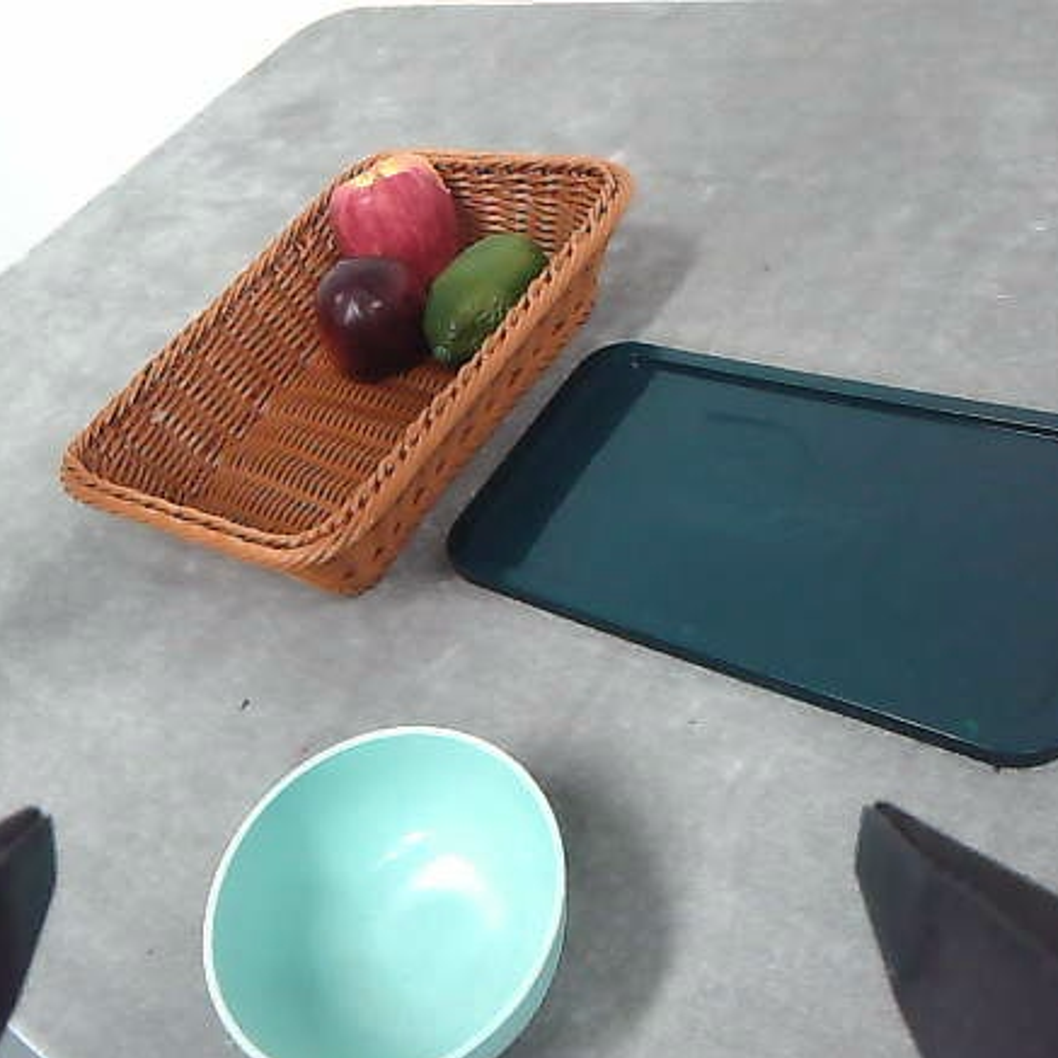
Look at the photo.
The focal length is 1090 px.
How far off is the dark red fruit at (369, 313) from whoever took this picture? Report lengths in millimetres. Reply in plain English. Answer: 552 mm from the camera.
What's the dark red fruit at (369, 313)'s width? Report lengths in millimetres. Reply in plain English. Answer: Best guess: 54 mm.
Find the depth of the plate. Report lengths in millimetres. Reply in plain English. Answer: About 443 mm from the camera.
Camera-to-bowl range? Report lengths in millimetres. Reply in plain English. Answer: The bowl sits about 388 mm away.
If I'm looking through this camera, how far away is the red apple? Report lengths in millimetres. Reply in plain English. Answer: Roughly 582 mm.
